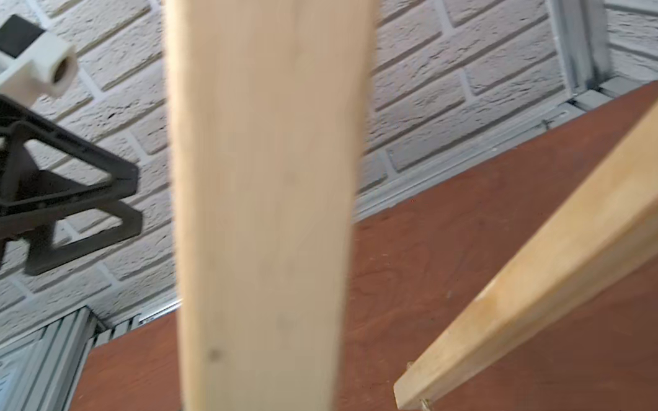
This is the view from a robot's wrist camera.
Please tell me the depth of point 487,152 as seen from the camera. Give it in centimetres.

Its depth is about 51.7 cm.

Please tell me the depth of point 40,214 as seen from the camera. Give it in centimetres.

Its depth is about 20.8 cm.

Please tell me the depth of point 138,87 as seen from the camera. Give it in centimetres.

Its depth is about 45.4 cm.

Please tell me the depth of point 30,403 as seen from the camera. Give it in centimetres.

Its depth is about 49.5 cm.

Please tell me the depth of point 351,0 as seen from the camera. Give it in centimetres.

Its depth is about 4.1 cm.

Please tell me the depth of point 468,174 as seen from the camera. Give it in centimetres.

Its depth is about 45.9 cm.

